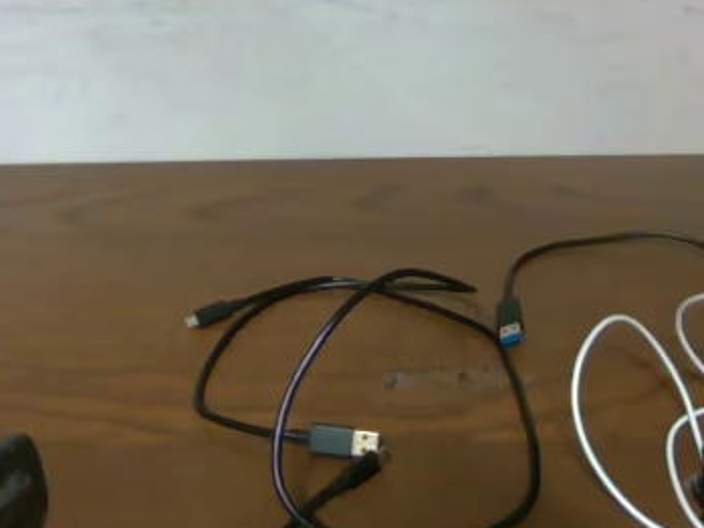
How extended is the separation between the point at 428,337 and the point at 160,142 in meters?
0.35

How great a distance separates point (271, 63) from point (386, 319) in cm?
27.8

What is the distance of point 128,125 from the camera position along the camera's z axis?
598 millimetres

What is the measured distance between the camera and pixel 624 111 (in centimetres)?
57.7

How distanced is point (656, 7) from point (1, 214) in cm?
56.1

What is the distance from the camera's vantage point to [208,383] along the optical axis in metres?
0.36

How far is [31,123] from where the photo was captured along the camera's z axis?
1.970 ft

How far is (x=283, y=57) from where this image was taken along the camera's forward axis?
561mm

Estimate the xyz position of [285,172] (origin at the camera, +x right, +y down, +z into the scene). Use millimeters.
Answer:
(-60, -82, 591)

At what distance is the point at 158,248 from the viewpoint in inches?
18.88

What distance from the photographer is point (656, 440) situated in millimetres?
314

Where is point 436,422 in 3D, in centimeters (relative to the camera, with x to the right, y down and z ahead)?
(4.3, 8.0, 32.8)

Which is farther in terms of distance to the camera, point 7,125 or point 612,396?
point 7,125

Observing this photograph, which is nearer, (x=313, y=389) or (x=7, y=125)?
(x=313, y=389)

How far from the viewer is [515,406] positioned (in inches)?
13.25

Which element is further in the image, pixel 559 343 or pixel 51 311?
pixel 51 311

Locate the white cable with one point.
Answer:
(581, 406)

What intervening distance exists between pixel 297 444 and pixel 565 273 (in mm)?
225
